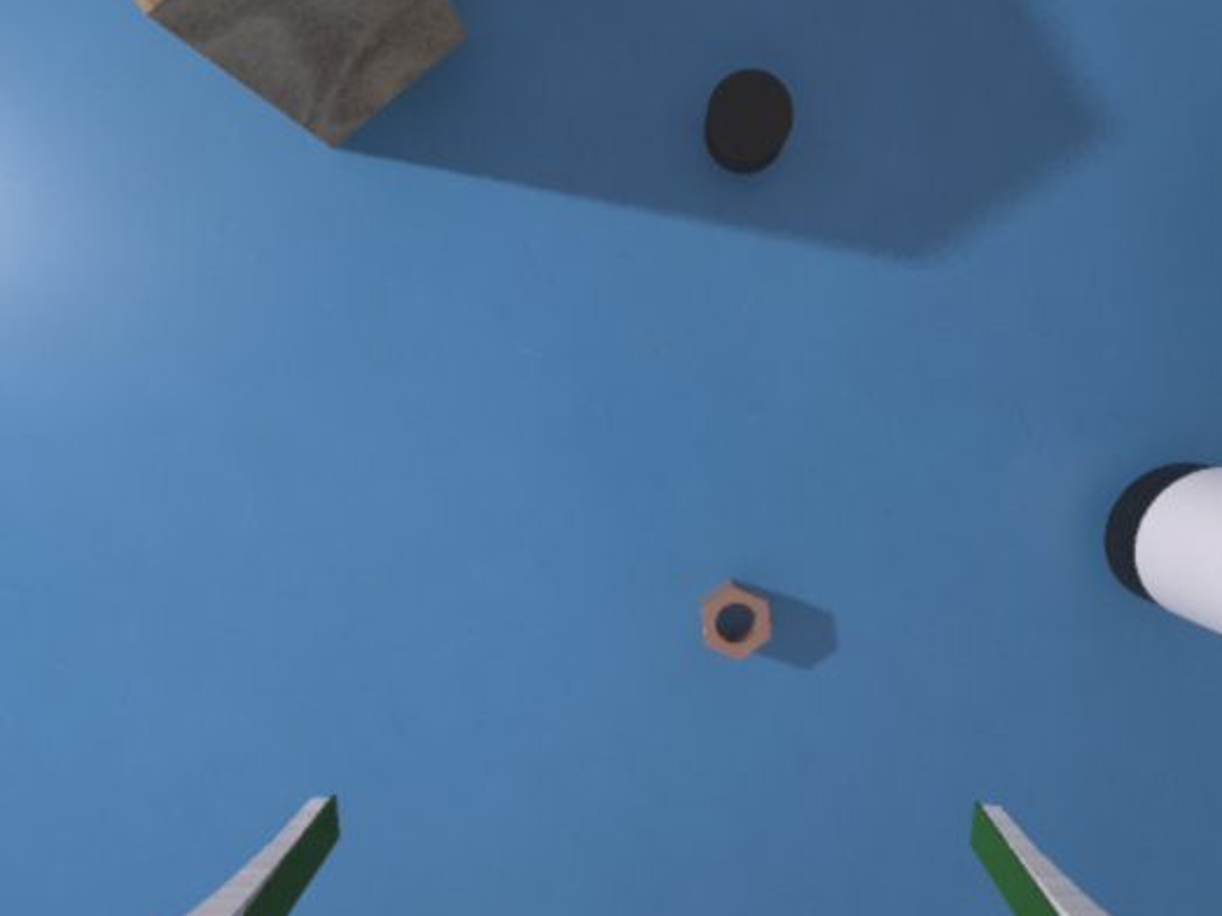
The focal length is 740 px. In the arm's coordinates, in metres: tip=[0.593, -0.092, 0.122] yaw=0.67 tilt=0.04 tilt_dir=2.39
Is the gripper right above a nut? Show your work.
Nut: pixel (744, 636)
Spot straight below the gripper: (658, 609)
Error right in the picture ~ 0.026 m
Error up in the picture ~ -0.006 m
Picture right, in the arm's axes = (cos(yaw), sin(yaw)) = (cos(0.67), sin(0.67)) = (0.784, 0.621)
Picture up, in the arm's axes = (-sin(yaw), cos(yaw)) = (-0.621, 0.784)
Move = error right * picture right + error up * picture up = 0.026 * (0.784, 0.621) + (-0.006) * (-0.621, 0.784) = (0.024, 0.011) m
Goal = tip + move = (0.593, -0.092) + (0.024, 0.011) = (0.617, -0.081) m
Length of the move = sqrt(0.024**2 + 0.011**2) = 0.026 m
Lined up (within 0.02 m)? 0.026 >= 0.02, so no
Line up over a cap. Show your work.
Cap: pixel (748, 120)
Spot straight below the gripper: (658, 609)
Error right in the picture ~ 0.023 m
Error up in the picture ~ 0.136 m
Picture right, in the arm's axes = (cos(yaw), sin(yaw)) = (cos(0.67), sin(0.67)) = (0.784, 0.621)
Picture up, in the arm's axes = (-sin(yaw), cos(yaw)) = (-0.621, 0.784)
Move = error right * picture right + error up * picture up = 0.023 * (0.784, 0.621) + 0.136 * (-0.621, 0.784) = (-0.066, 0.121) m
Goal = tip + move = (0.593, -0.092) + (-0.066, 0.121) = (0.527, 0.029) m
Length of the move = sqrt((-0.066)**2 + 0.121**2) = 0.138 m
Already lined up (within 0.02 m)? 0.138 >= 0.02, so no
